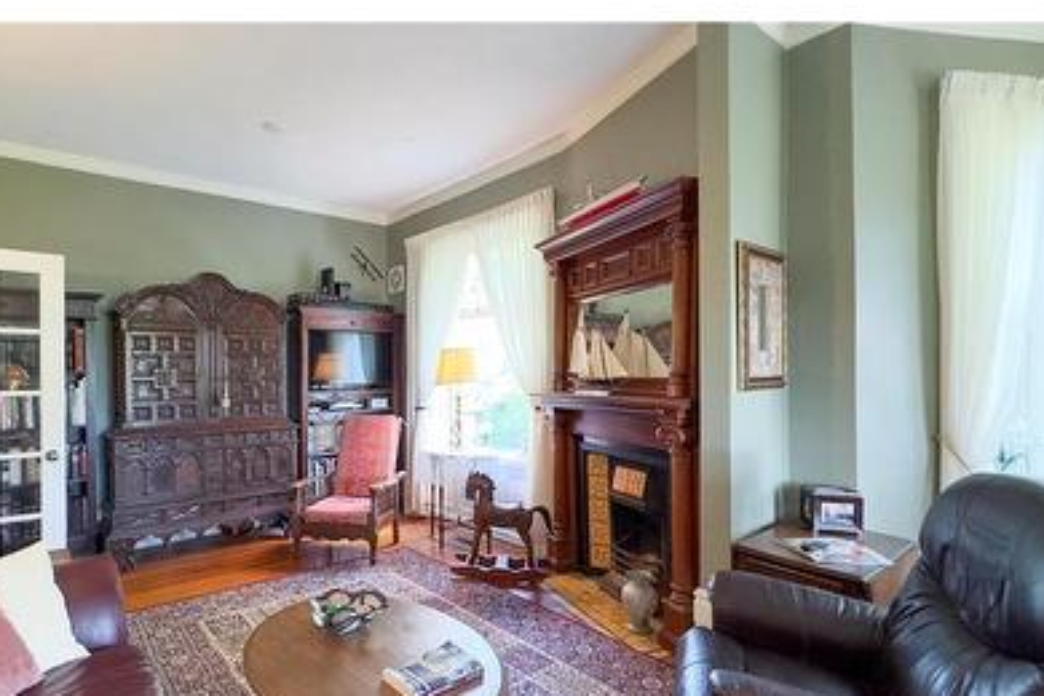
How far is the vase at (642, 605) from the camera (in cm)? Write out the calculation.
Endpoints: (639, 569), (639, 633)
Actual size ≈ 30.1 cm
Size in the image = 633 - 569 = 64 px
Focal length ≈ 560 px
Distance from the camera = focal length * actual size / size in the image = 560 * 30.1 / 64 = 263.4 cm
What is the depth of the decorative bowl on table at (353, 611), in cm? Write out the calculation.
Endpoints: (309, 606), (388, 606)
Actual size ≈ 25.4 cm
Size in the image = 388 - 309 = 79 px
Distance from the camera = focal length * actual size / size in the image = 560 * 25.4 / 79 = 180.1 cm
